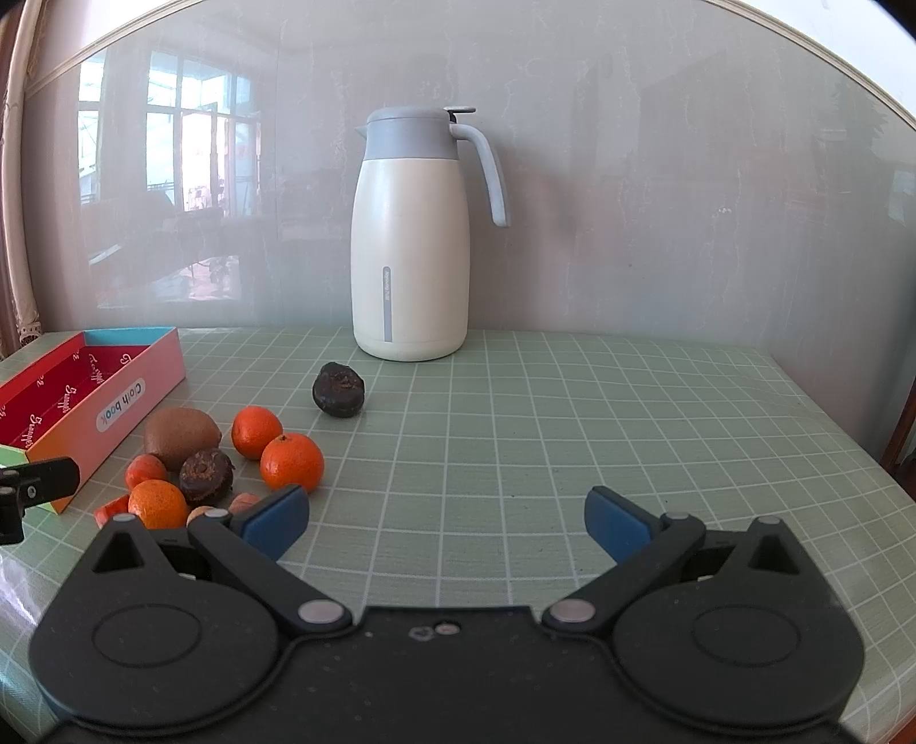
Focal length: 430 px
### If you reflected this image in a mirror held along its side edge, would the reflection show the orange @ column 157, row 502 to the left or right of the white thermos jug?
Right

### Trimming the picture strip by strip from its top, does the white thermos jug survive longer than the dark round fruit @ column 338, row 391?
No

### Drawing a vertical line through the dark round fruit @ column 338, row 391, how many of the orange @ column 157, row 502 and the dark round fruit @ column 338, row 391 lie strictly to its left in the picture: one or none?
One

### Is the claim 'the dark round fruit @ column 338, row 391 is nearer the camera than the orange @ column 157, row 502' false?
Yes

